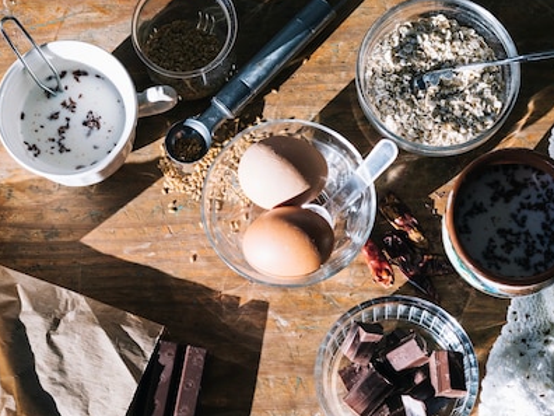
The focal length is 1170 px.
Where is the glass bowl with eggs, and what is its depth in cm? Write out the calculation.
Pixel: (286, 203)
Opposite edges: (245, 129), (326, 278)
Size in the image = sqrt((326 - 245)^2 + (278 - 129)^2) = 170 px
Real size ≈ 10.3 cm
Distance from the camera = focal length * real size / size in the image = 1170 * 10.3 / 170 = 70.9 cm
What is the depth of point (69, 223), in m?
0.764
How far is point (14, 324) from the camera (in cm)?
73.1
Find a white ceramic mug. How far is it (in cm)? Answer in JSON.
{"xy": [73, 112], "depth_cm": 75.2}
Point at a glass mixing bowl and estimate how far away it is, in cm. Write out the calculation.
Pixel: (244, 212)
Opposite edges: (202, 206), (374, 196)
Size in the image = sqrt((374 - 202)^2 + (206 - 196)^2) = 172 px
Real size ≈ 11.1 cm
Distance from the camera = focal length * real size / size in the image = 1170 * 11.1 / 172 = 75.5 cm
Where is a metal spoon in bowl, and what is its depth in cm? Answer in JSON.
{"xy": [501, 62], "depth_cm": 73.2}
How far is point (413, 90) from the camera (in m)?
0.748
